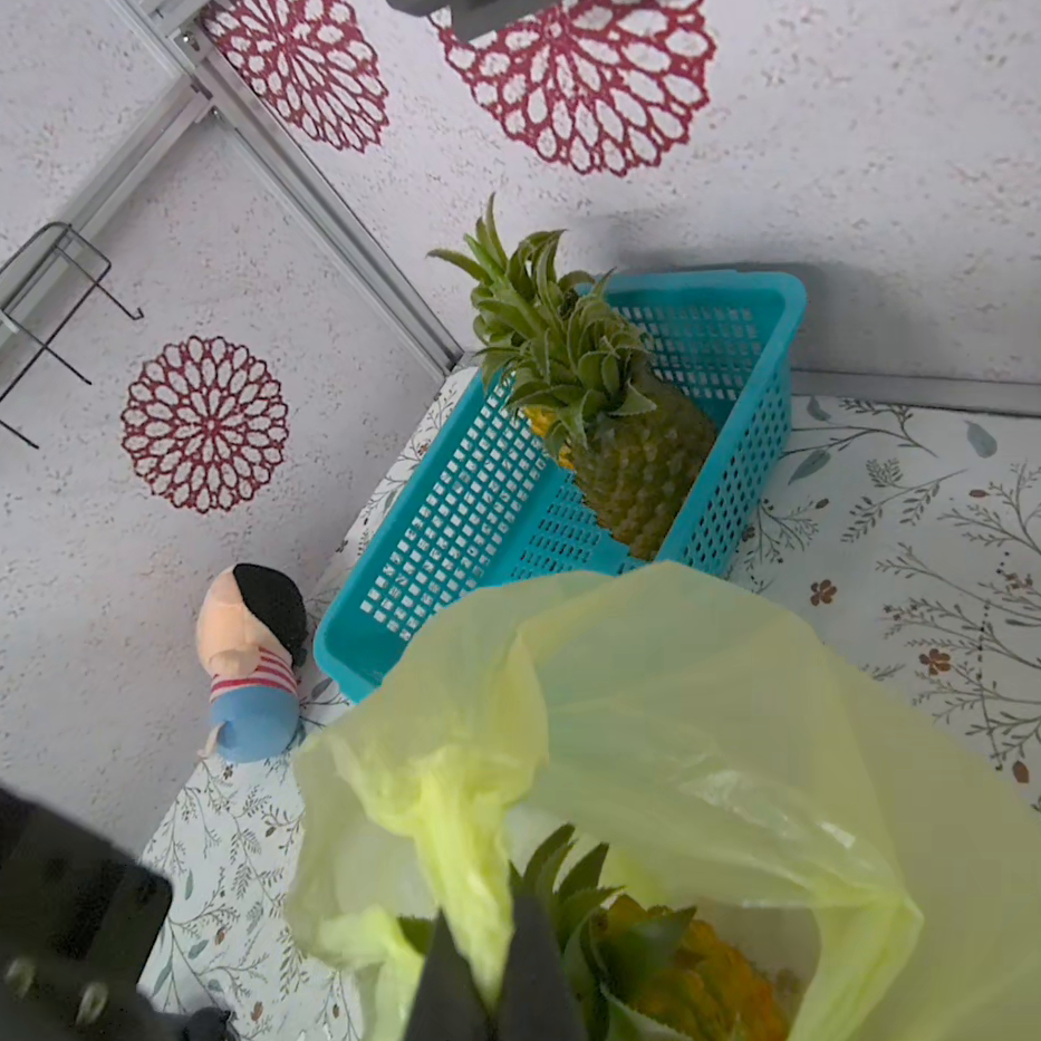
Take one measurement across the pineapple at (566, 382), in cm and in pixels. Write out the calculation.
Physical span ≈ 8.1 cm
Edge pixels: (524, 417), (636, 327)
Span in pixels = √((636 - 524)² + (417 - 327)²) = 144 px
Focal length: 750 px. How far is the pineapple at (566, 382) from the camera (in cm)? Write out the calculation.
Depth = focal length · physical span / span in pixels = 750 · 8.1 / 144 = 42.2 cm
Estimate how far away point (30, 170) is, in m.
0.639
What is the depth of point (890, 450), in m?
0.493
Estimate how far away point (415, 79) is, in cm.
58.0
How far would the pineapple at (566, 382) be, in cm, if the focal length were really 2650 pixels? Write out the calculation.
Depth = focal length · physical span / span in pixels = 2650 · 8.1 / 144 = 149.1 cm
